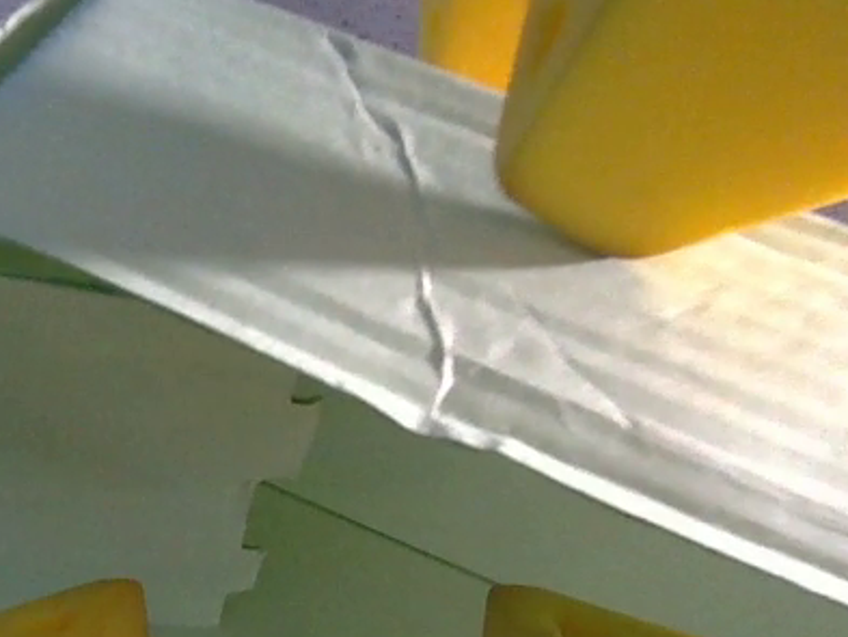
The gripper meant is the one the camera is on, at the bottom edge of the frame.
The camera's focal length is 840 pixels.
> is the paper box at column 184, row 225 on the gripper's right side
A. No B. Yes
A
